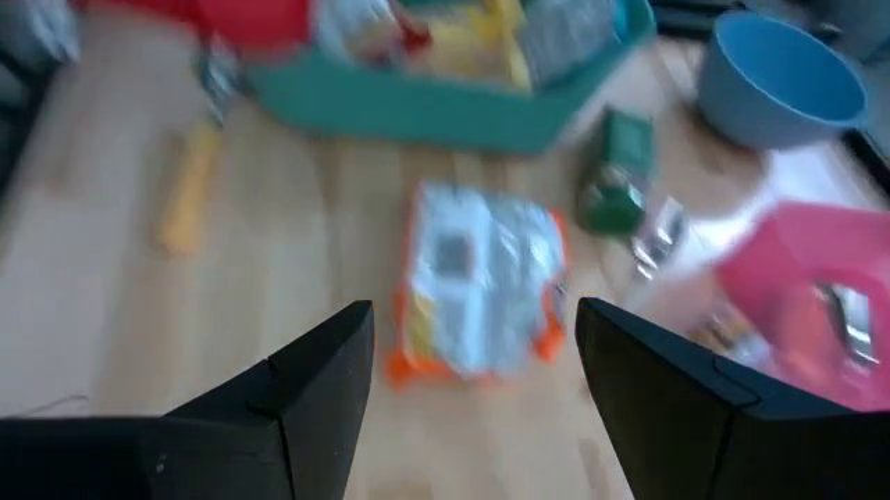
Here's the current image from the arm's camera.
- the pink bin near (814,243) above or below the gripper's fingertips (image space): above
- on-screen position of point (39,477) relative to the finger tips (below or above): below
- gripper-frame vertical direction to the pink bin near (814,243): down
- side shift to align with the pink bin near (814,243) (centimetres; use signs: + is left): -27.8
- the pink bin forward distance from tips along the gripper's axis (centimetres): 23.2
